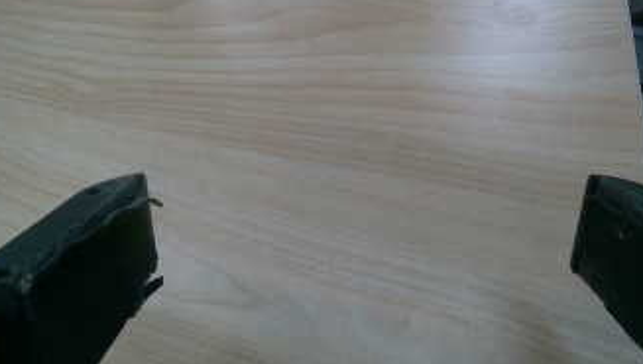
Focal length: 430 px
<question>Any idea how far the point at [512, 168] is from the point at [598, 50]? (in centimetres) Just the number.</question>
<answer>7.1</answer>
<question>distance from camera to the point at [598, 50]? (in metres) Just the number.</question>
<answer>0.159</answer>
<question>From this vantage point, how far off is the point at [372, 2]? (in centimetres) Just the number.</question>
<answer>19.2</answer>
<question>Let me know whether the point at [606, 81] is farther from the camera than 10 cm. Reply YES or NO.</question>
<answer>YES.</answer>
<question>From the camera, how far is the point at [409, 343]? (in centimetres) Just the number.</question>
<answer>10.6</answer>
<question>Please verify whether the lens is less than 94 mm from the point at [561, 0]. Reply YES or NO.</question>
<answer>NO.</answer>
